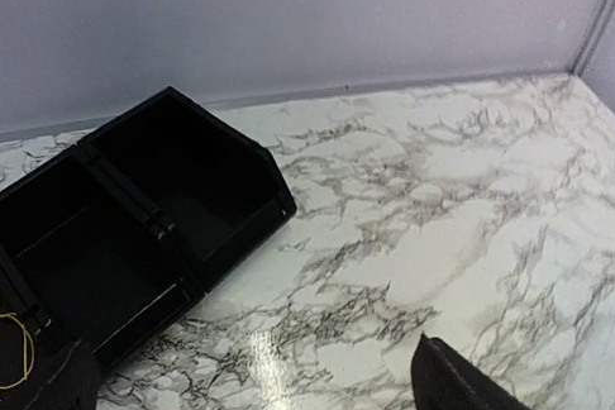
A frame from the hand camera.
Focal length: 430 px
<question>Suppose I mirror this picture across its horizontal axis. Would the black two-part bin near (104, 244) then appear on the right or left?</question>
<answer>Left.</answer>
<question>If this photo were cut into a left photo and a right photo, which one, left or right, would the black compartment bin near (213, 187) mostly be missing from?</question>
<answer>Right.</answer>
